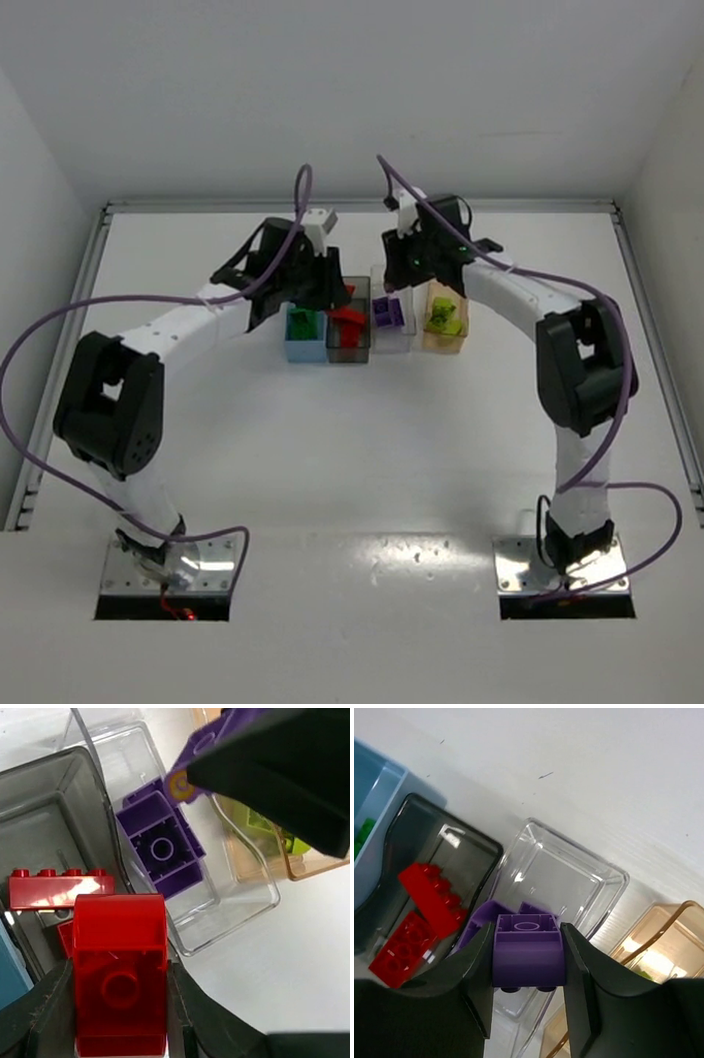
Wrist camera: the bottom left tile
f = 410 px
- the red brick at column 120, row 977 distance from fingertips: 14 mm.
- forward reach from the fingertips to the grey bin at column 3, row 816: 139 mm.
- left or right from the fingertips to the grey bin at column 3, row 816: Left.
